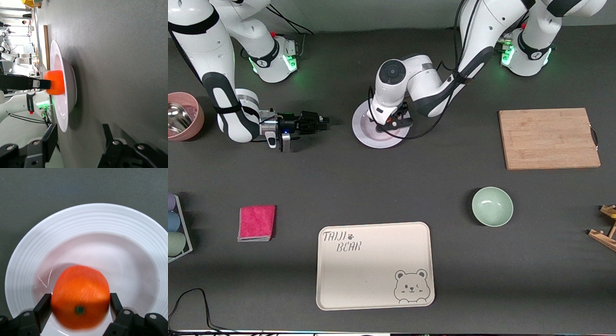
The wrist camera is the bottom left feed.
* **fingertip offset to the plate at pixel column 151, row 241:** right 3.2 inches, up 3.0 inches, back 0.1 inches
* **gap fingertips the orange at pixel column 79, row 301:** 1.5 inches
